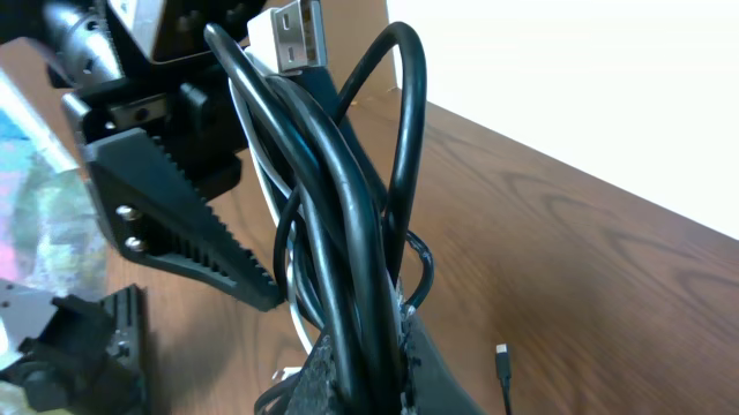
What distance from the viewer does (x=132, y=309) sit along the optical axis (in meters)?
0.559

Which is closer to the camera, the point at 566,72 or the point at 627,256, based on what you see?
the point at 627,256

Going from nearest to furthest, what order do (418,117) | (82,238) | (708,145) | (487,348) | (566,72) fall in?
1. (418,117)
2. (487,348)
3. (708,145)
4. (566,72)
5. (82,238)

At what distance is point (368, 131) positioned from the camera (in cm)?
90.5

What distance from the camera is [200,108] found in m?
0.157

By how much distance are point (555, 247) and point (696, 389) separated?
213mm

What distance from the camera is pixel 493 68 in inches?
28.86

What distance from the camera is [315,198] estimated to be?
0.078m

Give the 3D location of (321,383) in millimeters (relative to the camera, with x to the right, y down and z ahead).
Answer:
(-7, 29, 60)

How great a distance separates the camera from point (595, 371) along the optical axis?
394mm

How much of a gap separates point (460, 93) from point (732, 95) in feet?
1.606

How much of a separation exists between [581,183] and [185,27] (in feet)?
2.147

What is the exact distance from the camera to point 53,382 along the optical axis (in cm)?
33.9

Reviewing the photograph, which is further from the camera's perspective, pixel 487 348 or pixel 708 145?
pixel 708 145

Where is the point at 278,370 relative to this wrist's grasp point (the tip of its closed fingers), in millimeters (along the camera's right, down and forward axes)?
(-107, 169, 366)

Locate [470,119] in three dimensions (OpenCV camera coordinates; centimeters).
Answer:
(24.0, -19.8, 85.9)

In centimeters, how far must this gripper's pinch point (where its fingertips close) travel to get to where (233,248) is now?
6.4

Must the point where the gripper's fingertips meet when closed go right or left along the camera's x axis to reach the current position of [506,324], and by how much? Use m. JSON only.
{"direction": "right", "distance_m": 0.171}

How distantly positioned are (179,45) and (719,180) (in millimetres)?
623

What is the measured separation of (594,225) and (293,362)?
46.6 cm

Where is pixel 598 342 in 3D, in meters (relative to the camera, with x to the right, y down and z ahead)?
(0.262, 0.155, 0.417)

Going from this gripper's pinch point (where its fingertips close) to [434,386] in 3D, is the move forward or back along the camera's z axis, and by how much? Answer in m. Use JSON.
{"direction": "back", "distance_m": 0.036}

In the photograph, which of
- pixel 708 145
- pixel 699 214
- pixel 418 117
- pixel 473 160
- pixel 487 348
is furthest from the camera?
pixel 473 160

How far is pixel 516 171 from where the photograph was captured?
2.244 feet

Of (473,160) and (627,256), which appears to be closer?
(627,256)

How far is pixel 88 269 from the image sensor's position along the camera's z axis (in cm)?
91.5

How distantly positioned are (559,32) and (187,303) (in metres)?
0.717
